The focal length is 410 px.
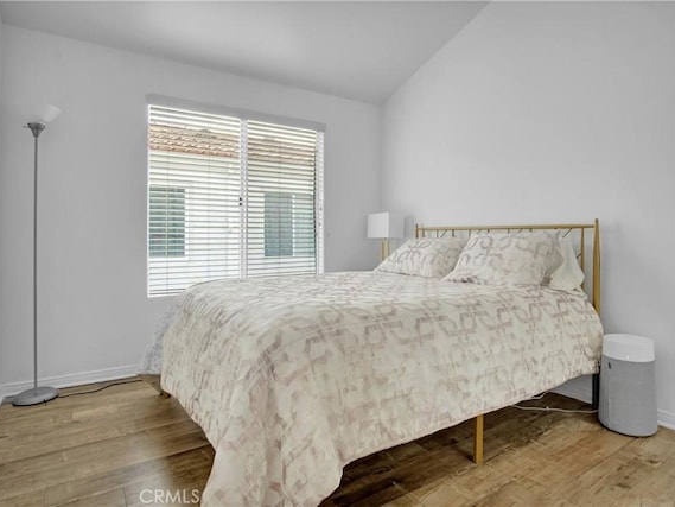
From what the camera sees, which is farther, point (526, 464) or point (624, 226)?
point (624, 226)

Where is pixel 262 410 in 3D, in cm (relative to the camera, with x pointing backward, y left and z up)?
(-131, 23, -49)

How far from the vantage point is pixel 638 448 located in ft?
6.60

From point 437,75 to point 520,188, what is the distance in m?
1.42

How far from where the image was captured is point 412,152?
4.06m

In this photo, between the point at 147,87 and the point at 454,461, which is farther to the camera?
the point at 147,87

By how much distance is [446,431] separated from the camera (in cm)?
221

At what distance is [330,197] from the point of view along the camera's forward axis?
4.15 meters

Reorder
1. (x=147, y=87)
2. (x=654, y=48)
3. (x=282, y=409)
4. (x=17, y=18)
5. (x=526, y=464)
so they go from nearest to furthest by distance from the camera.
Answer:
(x=282, y=409) < (x=526, y=464) < (x=654, y=48) < (x=17, y=18) < (x=147, y=87)

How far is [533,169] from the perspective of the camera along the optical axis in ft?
9.68

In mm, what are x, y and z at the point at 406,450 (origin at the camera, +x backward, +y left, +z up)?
(-2006, -336, -958)

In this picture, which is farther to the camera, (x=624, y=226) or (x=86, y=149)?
(x=86, y=149)

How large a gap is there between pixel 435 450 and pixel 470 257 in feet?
4.18

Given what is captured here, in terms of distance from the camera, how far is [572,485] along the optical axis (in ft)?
5.56

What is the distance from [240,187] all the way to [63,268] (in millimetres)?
1453

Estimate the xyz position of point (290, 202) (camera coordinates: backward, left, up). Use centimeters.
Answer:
(-398, 45, 49)

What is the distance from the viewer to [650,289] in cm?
233

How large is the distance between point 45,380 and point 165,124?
203 cm

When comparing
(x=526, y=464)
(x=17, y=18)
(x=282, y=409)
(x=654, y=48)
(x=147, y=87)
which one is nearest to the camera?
(x=282, y=409)

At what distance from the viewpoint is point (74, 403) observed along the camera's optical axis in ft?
8.68

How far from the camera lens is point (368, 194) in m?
4.40

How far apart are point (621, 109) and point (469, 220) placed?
1.30 meters

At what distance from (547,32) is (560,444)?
8.77 feet
